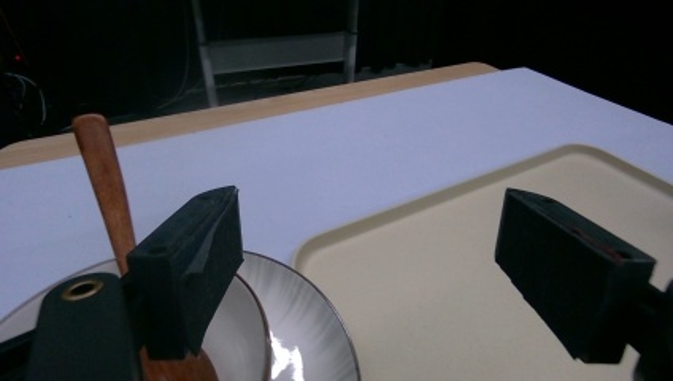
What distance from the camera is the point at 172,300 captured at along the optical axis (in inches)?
2.42

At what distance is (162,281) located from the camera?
0.060 metres

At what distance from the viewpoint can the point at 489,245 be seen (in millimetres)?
263

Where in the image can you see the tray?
[443, 262]

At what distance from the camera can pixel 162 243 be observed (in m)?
0.063

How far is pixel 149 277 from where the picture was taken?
0.060 meters

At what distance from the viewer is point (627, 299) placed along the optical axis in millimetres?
63

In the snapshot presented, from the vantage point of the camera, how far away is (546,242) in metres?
0.077

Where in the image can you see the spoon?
(107, 186)

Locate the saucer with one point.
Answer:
(307, 310)

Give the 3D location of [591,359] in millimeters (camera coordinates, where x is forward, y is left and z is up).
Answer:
(66, -50, -33)

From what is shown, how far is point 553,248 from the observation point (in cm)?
7.5

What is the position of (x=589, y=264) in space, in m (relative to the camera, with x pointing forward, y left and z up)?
(0.067, -0.050, -0.015)
